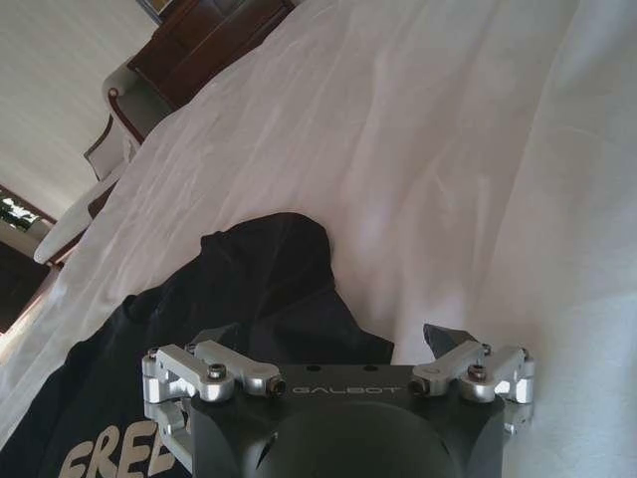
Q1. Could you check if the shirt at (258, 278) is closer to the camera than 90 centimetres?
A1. yes

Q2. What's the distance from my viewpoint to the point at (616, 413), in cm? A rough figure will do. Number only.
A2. 15

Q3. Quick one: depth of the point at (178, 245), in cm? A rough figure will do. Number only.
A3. 57

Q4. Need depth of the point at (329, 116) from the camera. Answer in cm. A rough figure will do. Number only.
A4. 52

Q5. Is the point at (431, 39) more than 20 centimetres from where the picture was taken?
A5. yes

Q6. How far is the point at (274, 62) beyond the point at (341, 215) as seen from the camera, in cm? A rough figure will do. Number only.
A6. 55

